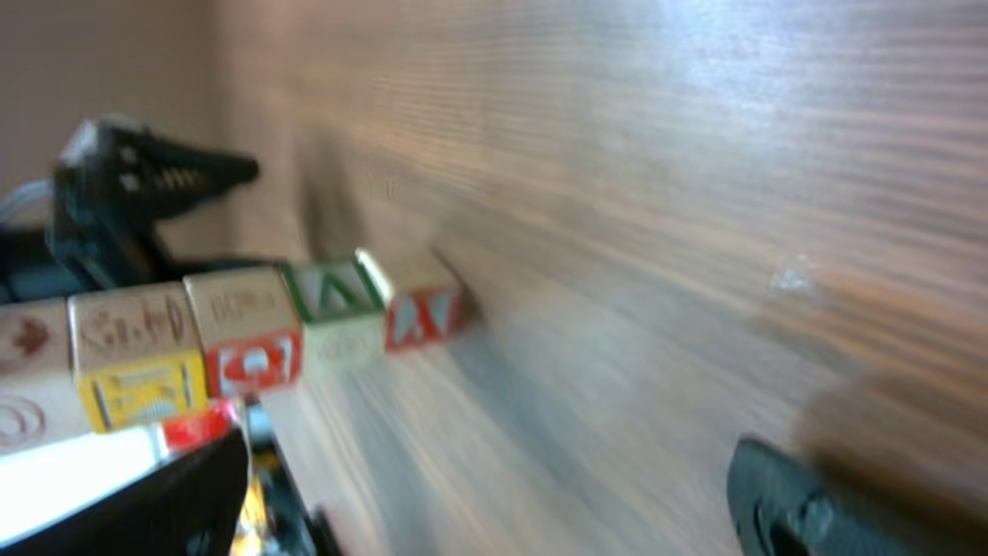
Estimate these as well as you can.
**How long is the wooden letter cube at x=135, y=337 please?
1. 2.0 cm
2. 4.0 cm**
2

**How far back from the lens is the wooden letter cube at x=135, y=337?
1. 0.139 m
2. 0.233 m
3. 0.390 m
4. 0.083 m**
1

